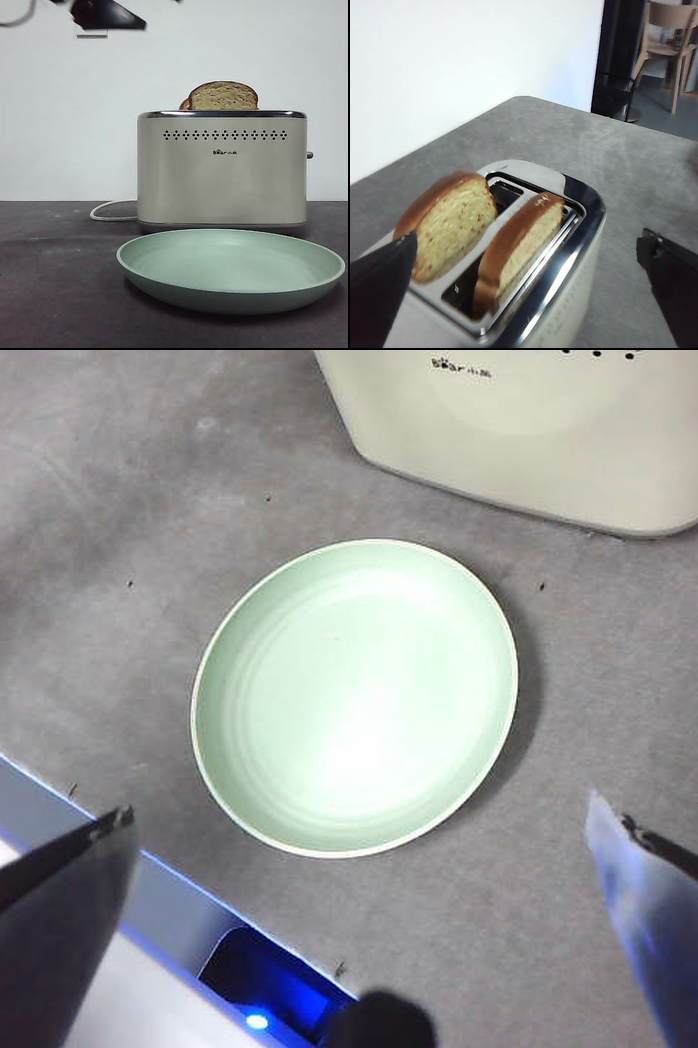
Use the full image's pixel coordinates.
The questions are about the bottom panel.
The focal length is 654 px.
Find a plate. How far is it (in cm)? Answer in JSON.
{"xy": [355, 698], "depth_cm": 39.5}
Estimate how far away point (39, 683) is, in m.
0.480
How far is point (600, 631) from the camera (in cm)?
37.5
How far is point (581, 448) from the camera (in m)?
0.328
